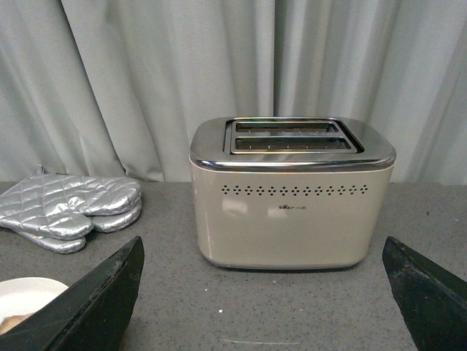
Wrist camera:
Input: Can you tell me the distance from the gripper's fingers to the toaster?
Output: 24.2 cm
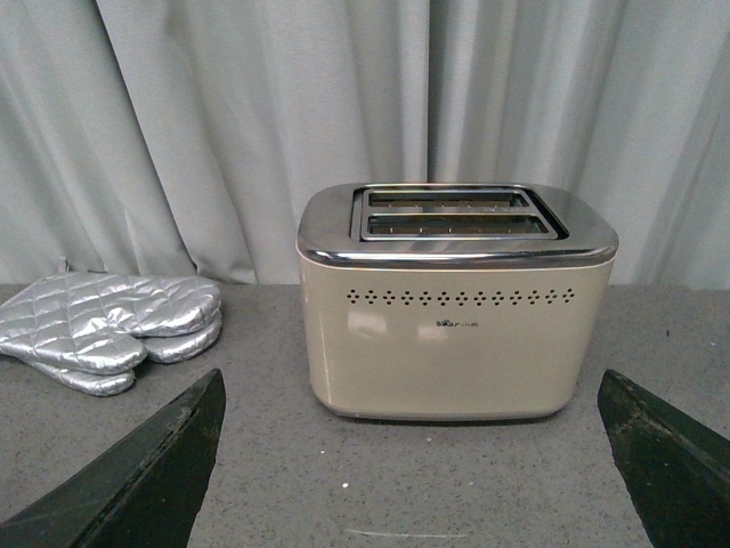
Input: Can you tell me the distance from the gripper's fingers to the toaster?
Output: 24.3 cm
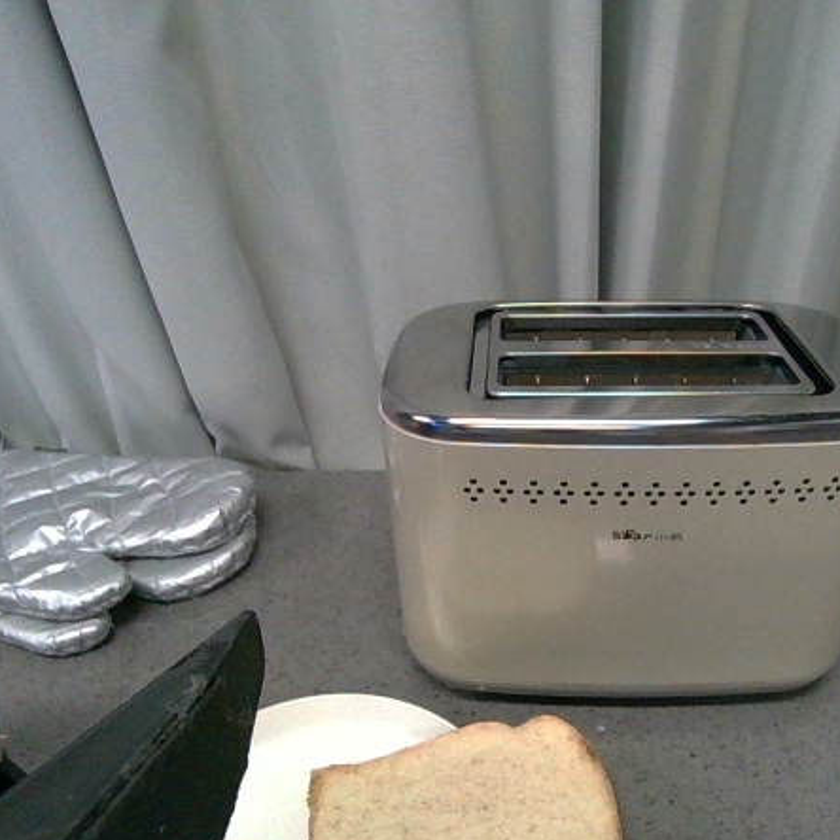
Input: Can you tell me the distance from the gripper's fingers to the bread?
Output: 26.5 cm
